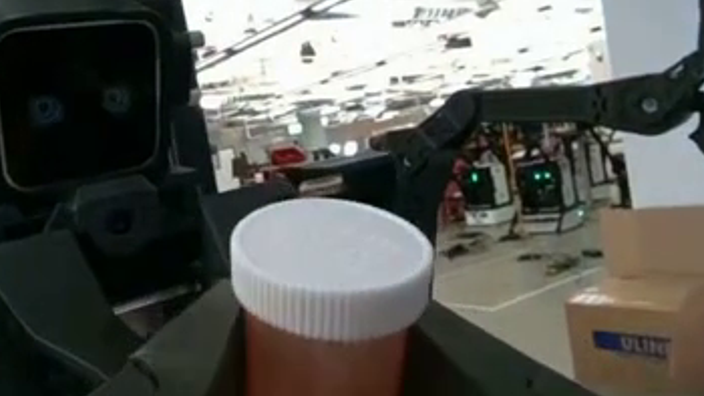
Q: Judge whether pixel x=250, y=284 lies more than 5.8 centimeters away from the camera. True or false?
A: true
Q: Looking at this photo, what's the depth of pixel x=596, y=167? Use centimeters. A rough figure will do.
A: roughly 618 centimeters
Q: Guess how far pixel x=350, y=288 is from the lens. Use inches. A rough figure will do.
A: roughly 3 inches
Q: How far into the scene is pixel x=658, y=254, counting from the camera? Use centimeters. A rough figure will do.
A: roughly 357 centimeters
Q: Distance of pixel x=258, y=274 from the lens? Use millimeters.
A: roughly 85 millimeters
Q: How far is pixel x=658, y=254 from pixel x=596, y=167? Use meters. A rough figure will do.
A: roughly 2.74 meters
